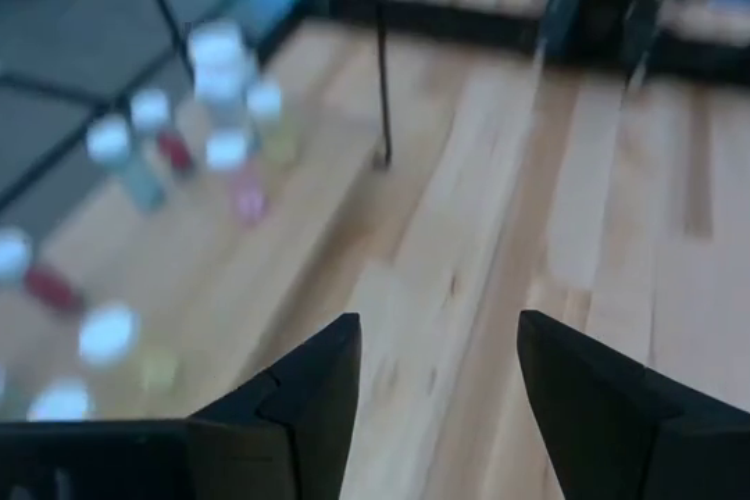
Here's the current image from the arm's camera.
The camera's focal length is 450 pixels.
Spin the picture half a turn in its own plane. Which side of the white cap at (2, 254) is the pink bottle at (228, 143) on then, right or left?
Left.
Which way does the pink bottle at (228, 143) slide in the picture if it's pulled away from the white cap at (2, 254), right or left?
Right.
